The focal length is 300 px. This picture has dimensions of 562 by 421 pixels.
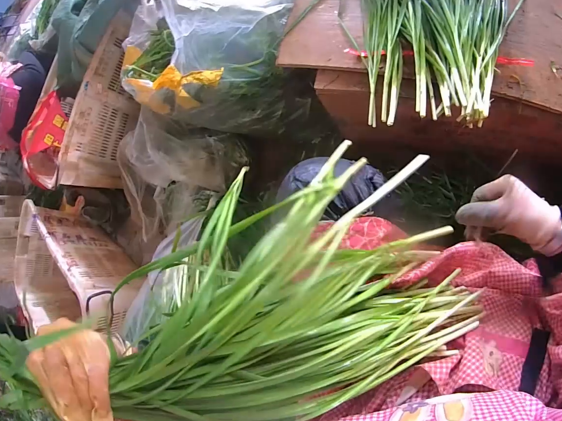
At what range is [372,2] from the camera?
1.361 ft

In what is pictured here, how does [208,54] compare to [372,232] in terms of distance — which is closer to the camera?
[372,232]

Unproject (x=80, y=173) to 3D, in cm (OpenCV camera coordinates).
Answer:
(-66.6, -10.7, 83.3)

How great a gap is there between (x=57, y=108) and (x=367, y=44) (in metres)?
0.995

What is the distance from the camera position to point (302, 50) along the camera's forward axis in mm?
488

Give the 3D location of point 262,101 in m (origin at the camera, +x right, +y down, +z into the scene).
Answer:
(-0.041, -0.233, 0.615)

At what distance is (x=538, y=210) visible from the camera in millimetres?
223

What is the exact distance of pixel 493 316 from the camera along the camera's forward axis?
290 mm

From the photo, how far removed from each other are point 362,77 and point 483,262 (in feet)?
1.187

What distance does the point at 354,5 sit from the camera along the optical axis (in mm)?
453

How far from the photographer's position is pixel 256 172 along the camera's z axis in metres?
0.916

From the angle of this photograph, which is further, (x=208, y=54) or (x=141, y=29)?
(x=141, y=29)

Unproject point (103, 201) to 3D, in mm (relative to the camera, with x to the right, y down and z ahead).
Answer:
(-729, -24, 1081)

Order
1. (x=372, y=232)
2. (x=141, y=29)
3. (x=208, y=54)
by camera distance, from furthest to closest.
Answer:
1. (x=141, y=29)
2. (x=208, y=54)
3. (x=372, y=232)

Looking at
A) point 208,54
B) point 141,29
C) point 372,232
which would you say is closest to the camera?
point 372,232

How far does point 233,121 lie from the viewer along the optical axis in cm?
67.9

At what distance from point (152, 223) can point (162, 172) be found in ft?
0.853

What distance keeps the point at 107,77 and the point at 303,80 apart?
679 mm

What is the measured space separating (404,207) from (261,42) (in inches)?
18.58

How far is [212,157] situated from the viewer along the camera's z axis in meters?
0.720

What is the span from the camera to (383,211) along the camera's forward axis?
66.0 centimetres

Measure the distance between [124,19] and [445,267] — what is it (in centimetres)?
109.3
